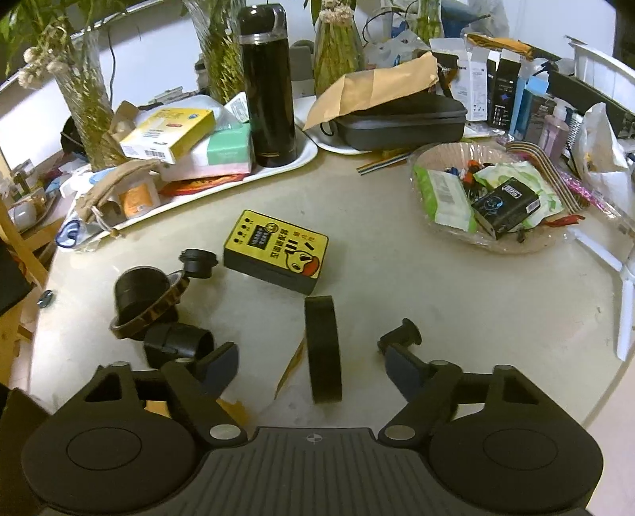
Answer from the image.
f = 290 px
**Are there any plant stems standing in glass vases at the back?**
Yes, there are several.

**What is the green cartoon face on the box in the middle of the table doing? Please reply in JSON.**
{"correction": "The cartoon face on the box is not green; it is a yellow duck-like face with a red-orange beak, on a yellow top."}

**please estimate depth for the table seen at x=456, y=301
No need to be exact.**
Approx. 0.26 m.

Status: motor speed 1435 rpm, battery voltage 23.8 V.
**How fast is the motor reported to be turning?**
1435 rpm

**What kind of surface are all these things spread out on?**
They are on a pale, smooth tabletop that is cluttered around the far edges.

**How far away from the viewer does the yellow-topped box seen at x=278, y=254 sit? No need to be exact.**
Approx. 0.26 m.

